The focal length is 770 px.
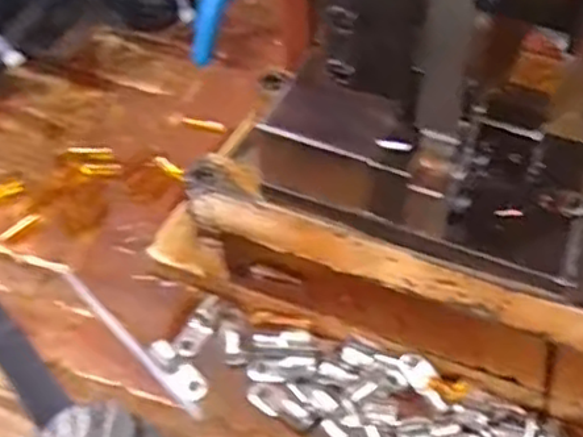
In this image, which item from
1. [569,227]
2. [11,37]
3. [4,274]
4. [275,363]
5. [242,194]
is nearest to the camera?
[569,227]

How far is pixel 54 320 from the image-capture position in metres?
0.401

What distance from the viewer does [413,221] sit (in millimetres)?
299

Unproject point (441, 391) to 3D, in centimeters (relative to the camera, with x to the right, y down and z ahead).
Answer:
(6.9, 7.9, 34.9)

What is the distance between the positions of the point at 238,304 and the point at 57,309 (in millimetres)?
91

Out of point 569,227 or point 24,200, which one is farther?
point 24,200

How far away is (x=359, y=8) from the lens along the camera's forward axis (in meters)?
0.222

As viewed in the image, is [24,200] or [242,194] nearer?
[242,194]

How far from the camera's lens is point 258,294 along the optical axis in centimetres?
38.9

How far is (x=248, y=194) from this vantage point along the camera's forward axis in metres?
0.330

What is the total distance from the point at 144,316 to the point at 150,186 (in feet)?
0.288

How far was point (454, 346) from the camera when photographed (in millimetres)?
357

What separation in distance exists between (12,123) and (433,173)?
30.4 cm

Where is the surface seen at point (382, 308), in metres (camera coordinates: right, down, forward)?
(0.044, 0.043, 0.369)

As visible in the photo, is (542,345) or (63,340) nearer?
(542,345)

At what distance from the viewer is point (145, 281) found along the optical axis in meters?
0.407

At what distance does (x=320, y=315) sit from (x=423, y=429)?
0.075 metres

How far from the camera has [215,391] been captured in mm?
368

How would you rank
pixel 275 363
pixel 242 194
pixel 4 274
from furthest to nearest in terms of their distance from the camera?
pixel 4 274, pixel 275 363, pixel 242 194

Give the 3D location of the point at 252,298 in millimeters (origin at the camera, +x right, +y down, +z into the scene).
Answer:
(-19, 39, 390)

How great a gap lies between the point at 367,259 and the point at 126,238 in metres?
0.158

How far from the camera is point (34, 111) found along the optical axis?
0.495 m

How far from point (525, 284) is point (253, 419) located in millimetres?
142
